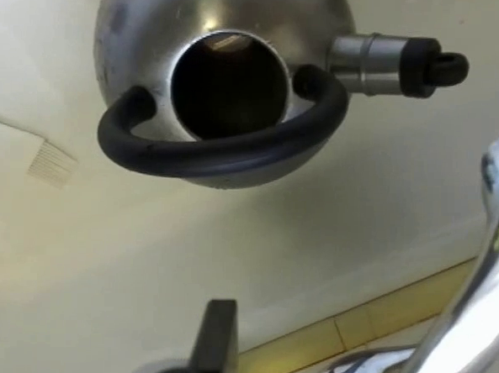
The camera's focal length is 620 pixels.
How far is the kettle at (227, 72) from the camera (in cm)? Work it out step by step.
Actual size: about 23.7 cm
Endpoints: (97, 72), (466, 72)
Size in pixels = 466 - 97 = 369 px
Distance = focal length * actual size / size in pixels = 620 * 23.7 / 369 = 39.8 cm
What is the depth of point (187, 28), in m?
0.376
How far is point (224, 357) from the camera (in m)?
0.129
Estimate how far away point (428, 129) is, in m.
0.521
